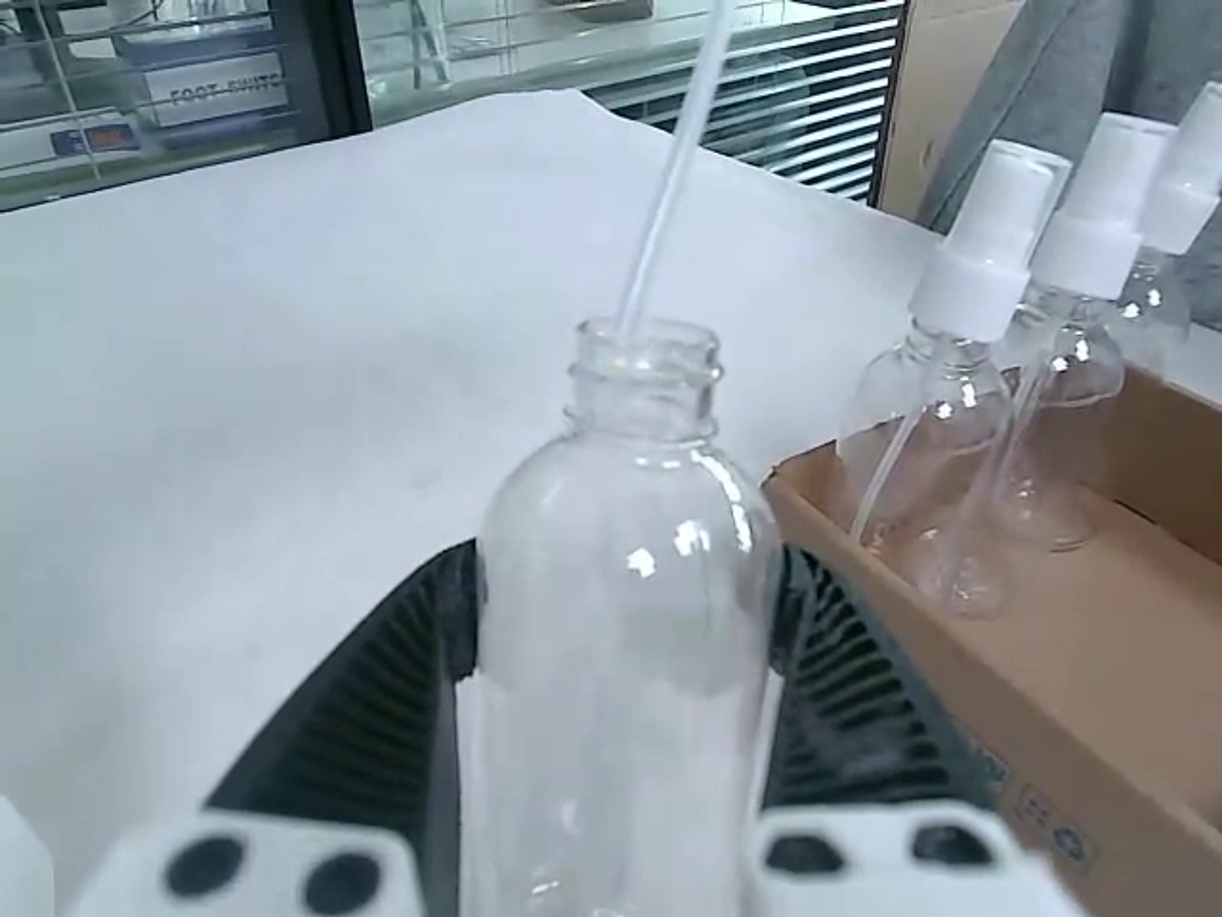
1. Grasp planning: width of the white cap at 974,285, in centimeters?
1.8 cm
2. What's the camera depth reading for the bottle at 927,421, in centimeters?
22.6 cm
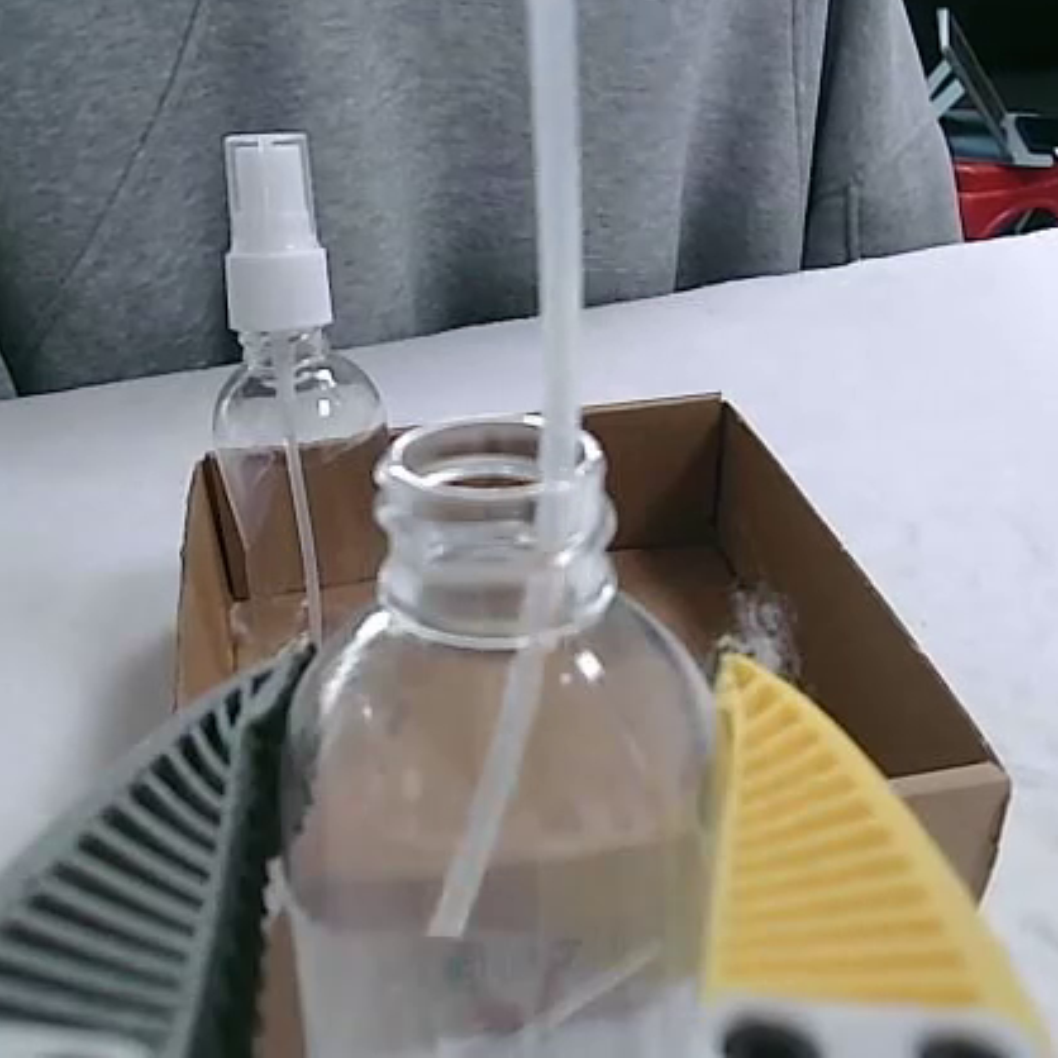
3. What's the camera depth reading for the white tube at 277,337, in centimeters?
26.9 cm
